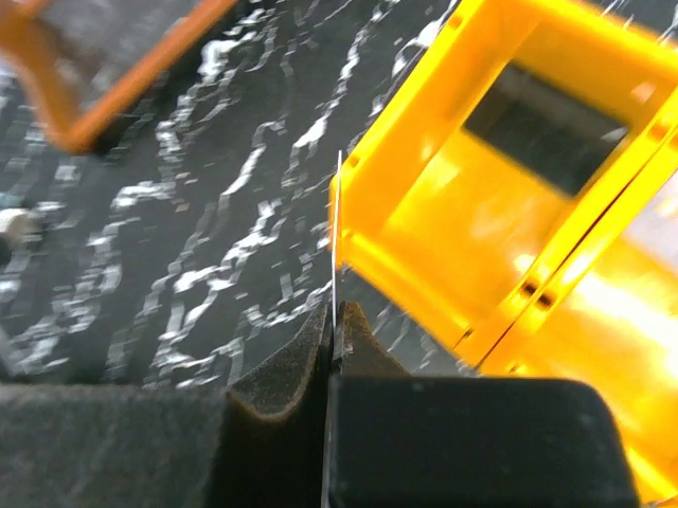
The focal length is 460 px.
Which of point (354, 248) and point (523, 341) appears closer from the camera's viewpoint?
point (523, 341)

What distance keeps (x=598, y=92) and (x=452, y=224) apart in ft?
0.371

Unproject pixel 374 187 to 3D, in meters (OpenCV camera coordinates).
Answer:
(0.021, -0.039, 0.272)

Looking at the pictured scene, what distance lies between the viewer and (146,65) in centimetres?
39.9

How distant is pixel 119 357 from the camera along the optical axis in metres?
0.413

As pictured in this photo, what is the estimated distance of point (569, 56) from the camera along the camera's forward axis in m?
0.240

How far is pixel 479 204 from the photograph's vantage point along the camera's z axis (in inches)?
11.62

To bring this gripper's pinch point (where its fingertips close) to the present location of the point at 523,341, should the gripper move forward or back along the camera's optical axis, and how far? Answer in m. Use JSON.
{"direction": "forward", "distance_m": 0.067}

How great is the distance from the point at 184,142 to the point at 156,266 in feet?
0.362

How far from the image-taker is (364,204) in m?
0.279

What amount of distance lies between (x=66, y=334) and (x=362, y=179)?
1.150 ft

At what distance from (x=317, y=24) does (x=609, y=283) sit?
281 millimetres

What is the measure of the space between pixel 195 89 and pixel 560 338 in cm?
34.9

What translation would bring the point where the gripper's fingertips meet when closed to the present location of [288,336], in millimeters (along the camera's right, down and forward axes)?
(-36, 42, 197)

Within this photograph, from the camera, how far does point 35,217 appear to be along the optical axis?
476mm

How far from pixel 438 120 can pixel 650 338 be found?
17.7cm

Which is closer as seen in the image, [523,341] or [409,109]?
[523,341]

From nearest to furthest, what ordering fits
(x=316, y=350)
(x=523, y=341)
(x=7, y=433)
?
(x=7, y=433)
(x=316, y=350)
(x=523, y=341)

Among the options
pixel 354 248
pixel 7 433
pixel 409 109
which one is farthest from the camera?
pixel 354 248

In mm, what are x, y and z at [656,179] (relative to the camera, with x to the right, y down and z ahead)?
(137, -32, 191)

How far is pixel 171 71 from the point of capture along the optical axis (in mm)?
418

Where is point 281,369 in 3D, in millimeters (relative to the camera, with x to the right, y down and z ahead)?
(-11, 22, 88)

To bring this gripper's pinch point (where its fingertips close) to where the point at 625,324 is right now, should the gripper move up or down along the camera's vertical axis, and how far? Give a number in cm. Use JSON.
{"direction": "down", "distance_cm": 2.2}

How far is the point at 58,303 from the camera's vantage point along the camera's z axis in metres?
0.451

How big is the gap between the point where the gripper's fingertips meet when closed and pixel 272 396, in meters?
0.110

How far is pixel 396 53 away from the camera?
0.331 metres

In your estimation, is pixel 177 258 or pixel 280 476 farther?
pixel 177 258
